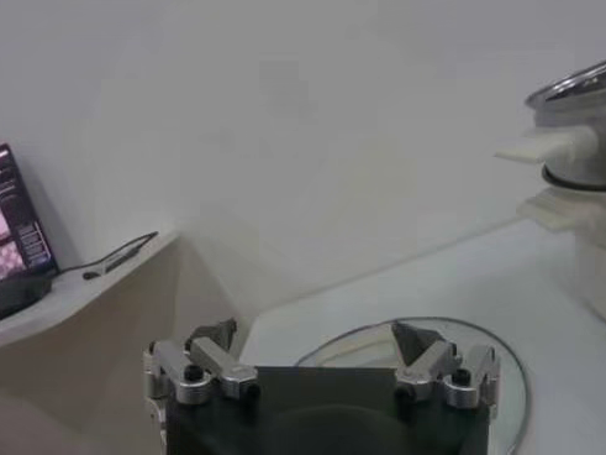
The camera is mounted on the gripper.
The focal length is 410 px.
Input: The surface at <140, 367> — depth? Answer in cm. Roughly is fine.
Output: About 83 centimetres
Input: How much is the distance from the surface at <115, 437> to the surface at <140, 367>? Answer in cm. Roughly is fine.
Output: About 19 centimetres
Input: I'm checking: the surface at <43, 90> further than 100 centimetres from the camera? (yes/no)
Output: No
Input: Depth reading at the surface at <82, 323>? Answer in cm. Roughly is fine.
Output: About 82 centimetres
